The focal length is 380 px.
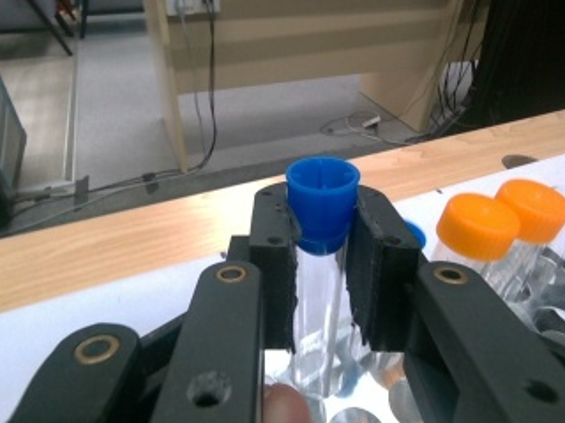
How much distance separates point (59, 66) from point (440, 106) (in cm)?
248.5

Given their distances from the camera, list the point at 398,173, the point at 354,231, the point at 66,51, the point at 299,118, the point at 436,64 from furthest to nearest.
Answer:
the point at 66,51 > the point at 299,118 > the point at 436,64 > the point at 398,173 > the point at 354,231

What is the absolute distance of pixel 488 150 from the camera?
1.451 ft

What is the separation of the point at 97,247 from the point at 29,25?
10.031 ft

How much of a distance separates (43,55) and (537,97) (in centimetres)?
313.2

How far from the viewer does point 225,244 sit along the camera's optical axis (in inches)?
12.21

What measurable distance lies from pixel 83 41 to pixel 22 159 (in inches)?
81.02

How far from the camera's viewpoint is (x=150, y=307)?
0.237 m

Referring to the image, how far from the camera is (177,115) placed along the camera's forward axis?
145.8 centimetres

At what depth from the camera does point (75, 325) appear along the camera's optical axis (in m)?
0.227

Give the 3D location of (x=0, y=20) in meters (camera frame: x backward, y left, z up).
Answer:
(-2.475, 1.853, 1.261)

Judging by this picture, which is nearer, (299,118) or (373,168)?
(373,168)

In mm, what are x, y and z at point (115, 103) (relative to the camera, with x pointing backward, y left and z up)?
(-2136, 939, 611)

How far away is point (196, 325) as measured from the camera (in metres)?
0.060

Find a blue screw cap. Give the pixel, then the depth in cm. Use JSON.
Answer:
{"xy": [323, 208], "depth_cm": 9.7}

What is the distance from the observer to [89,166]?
1.606 m

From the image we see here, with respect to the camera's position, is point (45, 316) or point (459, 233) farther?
point (45, 316)

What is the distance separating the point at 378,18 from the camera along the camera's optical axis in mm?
1490
